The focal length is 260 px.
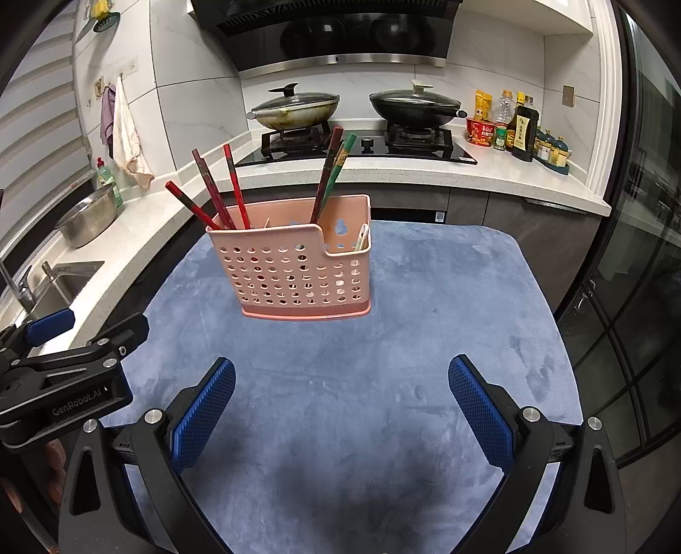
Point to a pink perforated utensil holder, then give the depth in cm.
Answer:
[297, 273], 30.1 cm

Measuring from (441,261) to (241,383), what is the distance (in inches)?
14.06

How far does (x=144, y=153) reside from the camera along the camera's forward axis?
2.001 ft

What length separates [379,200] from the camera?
69.3 cm

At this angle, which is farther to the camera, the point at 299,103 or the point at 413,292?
the point at 299,103

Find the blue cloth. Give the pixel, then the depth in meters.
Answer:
(340, 405), 0.268 meters

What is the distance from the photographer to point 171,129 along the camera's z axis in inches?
23.17

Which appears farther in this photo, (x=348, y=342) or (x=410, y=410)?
(x=348, y=342)

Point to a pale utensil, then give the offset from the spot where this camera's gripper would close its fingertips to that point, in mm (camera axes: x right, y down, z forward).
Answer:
(361, 236), offset (22, -97, 183)

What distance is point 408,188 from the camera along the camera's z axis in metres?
0.66

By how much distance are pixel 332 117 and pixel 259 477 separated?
1265mm

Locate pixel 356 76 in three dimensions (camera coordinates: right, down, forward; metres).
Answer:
(0.061, -0.907, 0.878)

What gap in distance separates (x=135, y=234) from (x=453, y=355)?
0.70 m

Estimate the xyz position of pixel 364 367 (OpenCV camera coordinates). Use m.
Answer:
(0.026, 0.095, 0.300)

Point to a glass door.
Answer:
(639, 255)

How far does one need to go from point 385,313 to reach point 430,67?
3.667ft

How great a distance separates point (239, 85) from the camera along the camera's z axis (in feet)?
2.96

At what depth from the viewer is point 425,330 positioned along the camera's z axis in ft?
1.08

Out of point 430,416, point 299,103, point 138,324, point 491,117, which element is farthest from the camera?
point 491,117

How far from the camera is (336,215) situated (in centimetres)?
31.5

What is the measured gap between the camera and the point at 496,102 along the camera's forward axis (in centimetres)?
79.7
